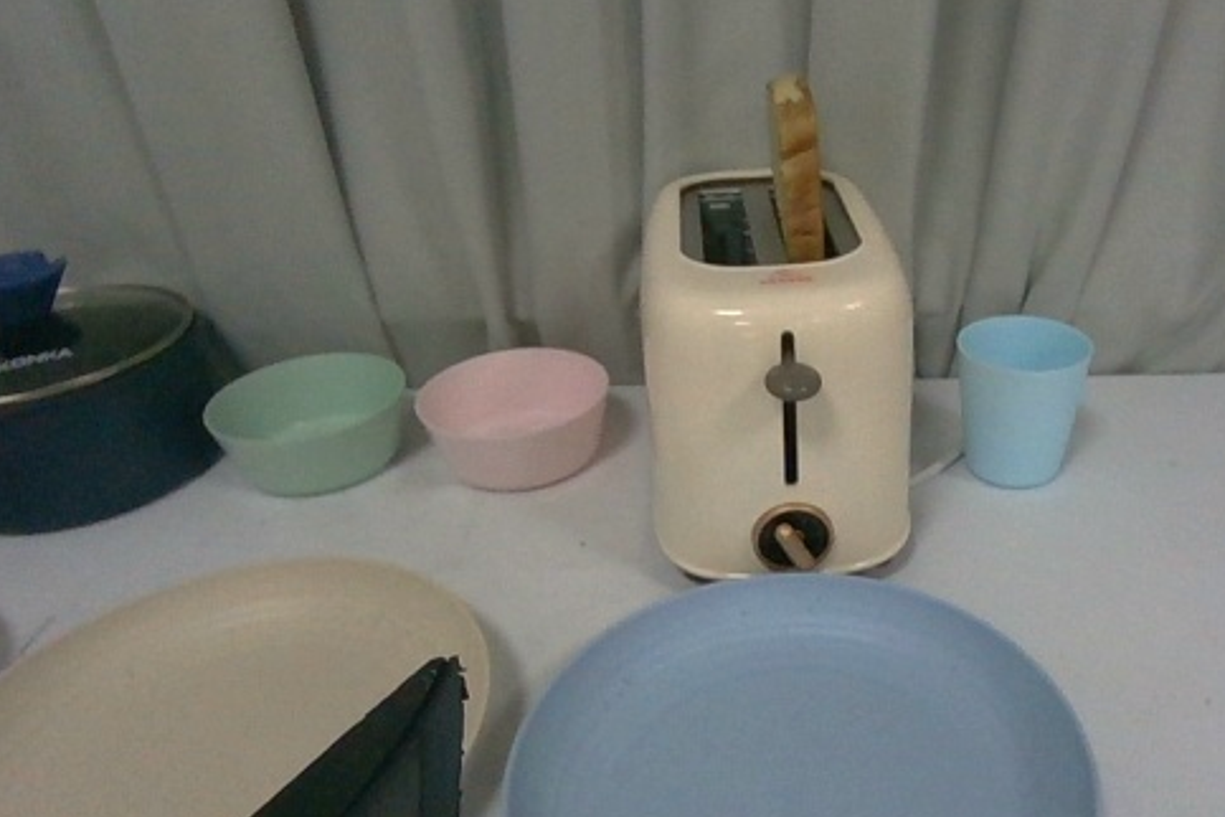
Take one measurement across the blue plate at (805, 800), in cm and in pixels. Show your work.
Real size ~ 21.7 cm
Edges: (508, 804), (1096, 804)
Apparent size = 1096 - 508 = 588 px
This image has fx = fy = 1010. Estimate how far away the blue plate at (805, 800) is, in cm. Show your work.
Distance from the camera = focal length * real size / apparent size = 1010 * 21.7 / 588 = 37.3 cm
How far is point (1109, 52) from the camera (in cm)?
57.5
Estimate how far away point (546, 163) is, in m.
0.599
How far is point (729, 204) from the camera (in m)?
0.578
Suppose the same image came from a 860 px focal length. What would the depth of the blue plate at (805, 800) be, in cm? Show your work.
Distance from the camera = focal length * real size / apparent size = 860 * 21.7 / 588 = 31.7 cm
